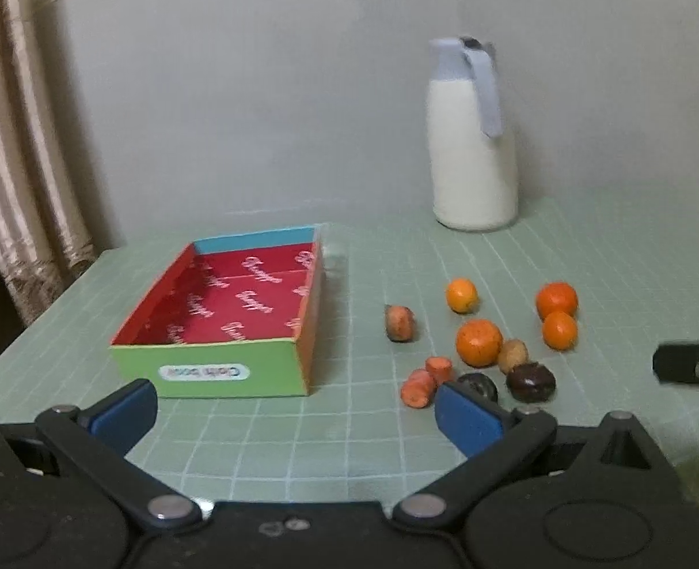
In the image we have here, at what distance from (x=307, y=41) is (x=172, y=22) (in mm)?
237

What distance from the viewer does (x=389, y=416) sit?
11.98 inches

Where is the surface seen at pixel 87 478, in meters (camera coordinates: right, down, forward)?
(-0.046, 0.036, 0.061)

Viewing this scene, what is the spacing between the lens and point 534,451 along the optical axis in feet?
0.261

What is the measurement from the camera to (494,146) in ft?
1.690

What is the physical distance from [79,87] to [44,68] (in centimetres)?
10.4

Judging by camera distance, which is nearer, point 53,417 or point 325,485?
point 53,417

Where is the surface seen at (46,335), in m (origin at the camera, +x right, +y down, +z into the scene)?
(-0.391, 0.069, 0.456)

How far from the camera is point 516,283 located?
448mm

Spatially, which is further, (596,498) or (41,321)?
(41,321)

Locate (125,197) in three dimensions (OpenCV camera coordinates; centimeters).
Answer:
(-42.1, -16.6, 72.3)

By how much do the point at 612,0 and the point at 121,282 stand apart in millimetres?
959

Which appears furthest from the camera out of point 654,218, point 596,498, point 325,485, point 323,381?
point 654,218

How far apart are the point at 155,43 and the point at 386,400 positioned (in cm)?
67.2

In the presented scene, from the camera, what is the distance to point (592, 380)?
298 mm

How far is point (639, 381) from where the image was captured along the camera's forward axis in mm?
282

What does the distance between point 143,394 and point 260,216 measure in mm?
643

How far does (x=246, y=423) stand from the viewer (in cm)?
30.8

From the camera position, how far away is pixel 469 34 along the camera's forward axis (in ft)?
1.917

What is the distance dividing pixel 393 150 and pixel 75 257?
604 millimetres

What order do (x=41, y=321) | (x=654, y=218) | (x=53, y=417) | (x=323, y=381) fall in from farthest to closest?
(x=654, y=218) > (x=41, y=321) > (x=323, y=381) > (x=53, y=417)

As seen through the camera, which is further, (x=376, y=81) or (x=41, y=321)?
(x=376, y=81)

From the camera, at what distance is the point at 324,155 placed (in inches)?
26.92
